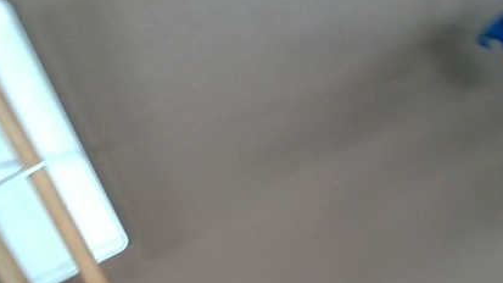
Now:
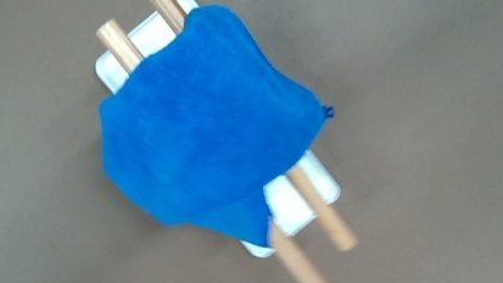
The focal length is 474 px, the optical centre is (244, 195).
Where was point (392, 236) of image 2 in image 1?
out of view
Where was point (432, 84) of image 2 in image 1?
[244, 160]
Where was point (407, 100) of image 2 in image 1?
[217, 169]
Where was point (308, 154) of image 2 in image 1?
[105, 198]
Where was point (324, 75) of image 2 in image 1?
[139, 124]
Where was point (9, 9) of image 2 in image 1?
out of view
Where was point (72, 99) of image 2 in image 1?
out of view
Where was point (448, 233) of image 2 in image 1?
out of view
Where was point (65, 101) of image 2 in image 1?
out of view
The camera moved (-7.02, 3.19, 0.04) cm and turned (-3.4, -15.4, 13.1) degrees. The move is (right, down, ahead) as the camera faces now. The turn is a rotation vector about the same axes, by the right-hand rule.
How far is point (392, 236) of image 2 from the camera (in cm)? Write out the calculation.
Match in image 1: out of view, so can't triangulate
Depth ≈ 49.5 cm
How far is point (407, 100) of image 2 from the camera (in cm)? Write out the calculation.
Match in image 1: (217, 169)
Lens distortion: small
With the camera's turn undone = (217, 169) rotated by (3.4, 15.4, -13.1) degrees = (336, 132)
Shift in x = 336 − 407 = -71 px
Pixels from centre = 336 − 244 = 92 px
Depth = (focal length × move right − pixels from centre × move ahead) / shift = (474 × (-7.02) − 92 × 0.04) / (-71) = (-3327.48 − 3.68) / (-71) = -3331.16 / (-71) = 46.9 cm
